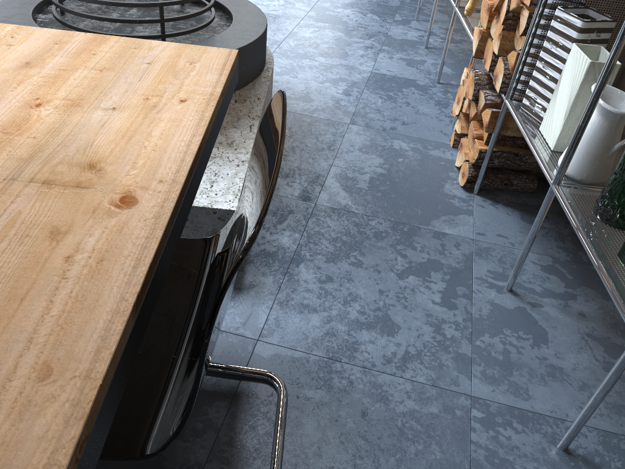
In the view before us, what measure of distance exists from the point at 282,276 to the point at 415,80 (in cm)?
184

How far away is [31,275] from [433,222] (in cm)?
161

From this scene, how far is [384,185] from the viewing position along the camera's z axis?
221 centimetres

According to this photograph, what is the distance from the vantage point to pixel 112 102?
101 centimetres

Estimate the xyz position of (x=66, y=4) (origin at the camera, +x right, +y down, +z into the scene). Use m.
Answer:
(-1.08, -1.01, 2.38)

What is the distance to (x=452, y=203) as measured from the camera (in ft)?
7.09

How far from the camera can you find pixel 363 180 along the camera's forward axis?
7.31ft

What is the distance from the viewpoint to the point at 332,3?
413 centimetres

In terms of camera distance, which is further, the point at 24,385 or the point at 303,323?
the point at 303,323

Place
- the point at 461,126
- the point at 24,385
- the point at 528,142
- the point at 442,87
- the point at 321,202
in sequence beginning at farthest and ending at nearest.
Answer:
1. the point at 442,87
2. the point at 461,126
3. the point at 321,202
4. the point at 528,142
5. the point at 24,385

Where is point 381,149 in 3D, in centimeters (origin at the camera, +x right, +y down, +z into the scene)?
(31, -38, 245)

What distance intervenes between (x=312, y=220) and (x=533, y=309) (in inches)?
31.7

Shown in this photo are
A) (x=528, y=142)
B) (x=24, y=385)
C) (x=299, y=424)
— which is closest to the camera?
(x=24, y=385)

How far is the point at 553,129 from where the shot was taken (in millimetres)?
1690

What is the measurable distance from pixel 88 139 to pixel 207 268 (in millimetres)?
345

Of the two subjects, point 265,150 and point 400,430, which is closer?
point 265,150

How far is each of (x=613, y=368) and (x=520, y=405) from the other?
34cm

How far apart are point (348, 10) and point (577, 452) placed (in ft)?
11.4

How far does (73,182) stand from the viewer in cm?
81

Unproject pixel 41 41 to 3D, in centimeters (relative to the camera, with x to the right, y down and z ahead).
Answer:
(-60, -43, 120)

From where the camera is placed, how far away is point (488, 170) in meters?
2.22

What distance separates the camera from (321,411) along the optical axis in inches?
53.9

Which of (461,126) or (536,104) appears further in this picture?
(461,126)
